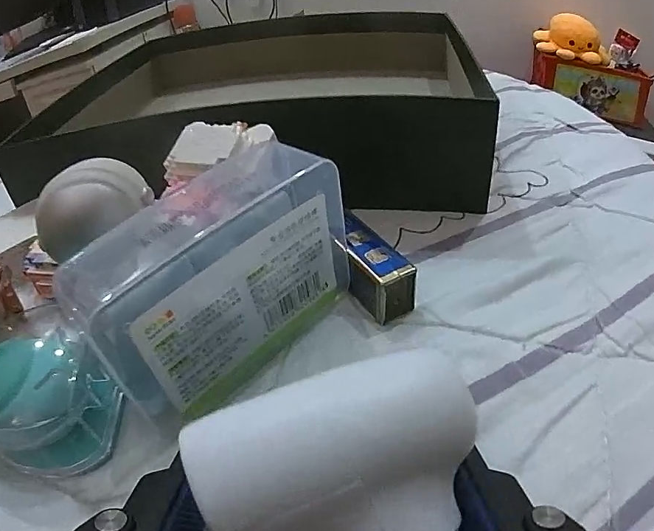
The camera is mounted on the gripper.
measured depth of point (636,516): 4in
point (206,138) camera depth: 7in
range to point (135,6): 44in
